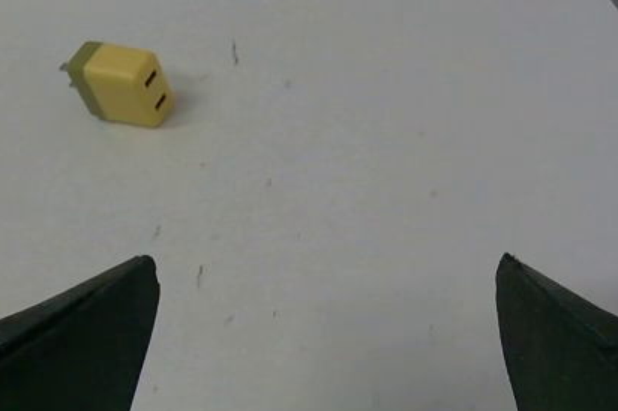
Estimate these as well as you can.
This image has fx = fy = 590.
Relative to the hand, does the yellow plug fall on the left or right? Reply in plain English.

Should be left.

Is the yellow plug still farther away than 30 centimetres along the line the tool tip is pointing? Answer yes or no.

no

